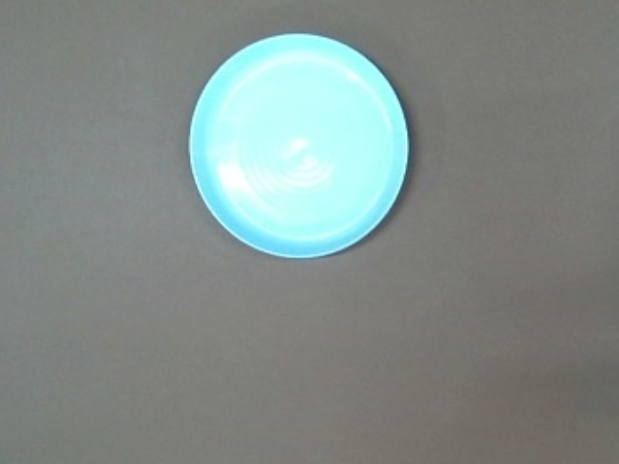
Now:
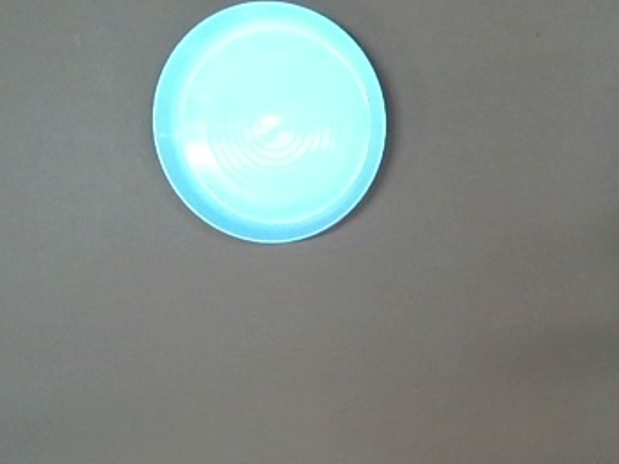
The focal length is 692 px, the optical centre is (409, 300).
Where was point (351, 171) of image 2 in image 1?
[373, 193]
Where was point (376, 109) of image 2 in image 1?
[399, 136]
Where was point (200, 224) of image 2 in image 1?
[228, 239]
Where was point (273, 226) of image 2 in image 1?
[297, 243]
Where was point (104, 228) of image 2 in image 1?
[137, 240]
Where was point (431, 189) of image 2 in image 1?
[448, 212]
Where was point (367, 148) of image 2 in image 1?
[389, 172]
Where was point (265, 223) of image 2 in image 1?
[291, 239]
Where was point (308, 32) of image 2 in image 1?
[338, 64]
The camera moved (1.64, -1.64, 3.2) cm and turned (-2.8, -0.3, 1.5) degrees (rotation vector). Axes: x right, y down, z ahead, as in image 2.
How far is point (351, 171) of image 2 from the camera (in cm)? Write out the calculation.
In image 1: (373, 193)
Lens distortion: small
Corrected for the turn = (373, 193) rotated by (2.8, 0.3, -1.5) degrees = (373, 159)
Parallax in x = 373 − 351 = 22 px
Pixels from centre = 373 − 409 = -36 px
Depth = (focal length × move right − pixels from centre × move ahead) / parallax = (692 × 1.64 − (-36) × 3.2) / 22 = (1134.88 − (-115.2)) / 22 = 1250.08 / 22 = 56.8 cm
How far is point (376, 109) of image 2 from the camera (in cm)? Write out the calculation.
In image 1: (399, 136)
Lens distortion: small
Corrected for the turn = (399, 136) rotated by (2.8, 0.3, -1.5) degrees = (398, 100)
Parallax in x = 398 − 376 = 22 px
Pixels from centre = 398 − 409 = -11 px
Depth = (focal length × move right − pixels from centre × move ahead) / parallax = (692 × 1.64 − (-11) × 3.2) / 22 = (1134.88 − (-35.2)) / 22 = 1170.08 / 22 = 53.2 cm
